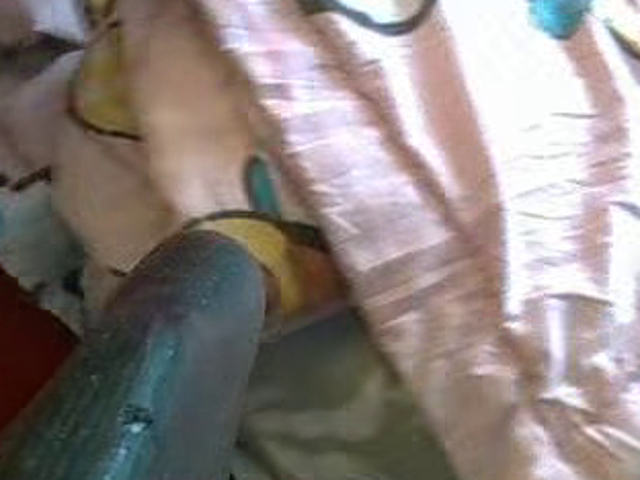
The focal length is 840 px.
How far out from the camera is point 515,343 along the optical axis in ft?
1.128

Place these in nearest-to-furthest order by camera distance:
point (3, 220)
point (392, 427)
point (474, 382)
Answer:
point (474, 382) → point (392, 427) → point (3, 220)

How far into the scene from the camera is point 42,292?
1.626 ft

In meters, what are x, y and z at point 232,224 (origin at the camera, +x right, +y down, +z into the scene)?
(-0.037, -0.006, 0.371)

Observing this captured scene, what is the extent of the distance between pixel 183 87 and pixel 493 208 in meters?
0.158

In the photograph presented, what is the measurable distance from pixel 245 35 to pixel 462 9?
0.387ft

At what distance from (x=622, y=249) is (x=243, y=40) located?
7.82 inches

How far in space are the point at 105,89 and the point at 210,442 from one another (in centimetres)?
38.4

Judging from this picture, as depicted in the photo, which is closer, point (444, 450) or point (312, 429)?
point (444, 450)

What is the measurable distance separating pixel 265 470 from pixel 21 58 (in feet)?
0.931

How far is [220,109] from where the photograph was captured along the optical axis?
394 mm

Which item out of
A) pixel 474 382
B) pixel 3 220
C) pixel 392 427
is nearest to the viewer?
pixel 474 382

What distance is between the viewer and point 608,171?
0.380 meters

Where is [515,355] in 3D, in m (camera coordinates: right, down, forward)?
(0.082, 0.049, 0.342)

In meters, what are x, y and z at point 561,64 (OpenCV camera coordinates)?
(0.125, -0.091, 0.422)

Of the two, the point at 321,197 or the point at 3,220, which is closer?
the point at 321,197

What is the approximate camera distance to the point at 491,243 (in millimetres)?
358

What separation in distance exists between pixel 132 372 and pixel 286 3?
1.188 ft

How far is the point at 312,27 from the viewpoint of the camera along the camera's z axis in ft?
1.328

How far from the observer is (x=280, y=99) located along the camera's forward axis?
0.383 meters

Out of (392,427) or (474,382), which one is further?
(392,427)

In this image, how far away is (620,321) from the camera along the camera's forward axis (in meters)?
0.338

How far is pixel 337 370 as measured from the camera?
1.354 ft
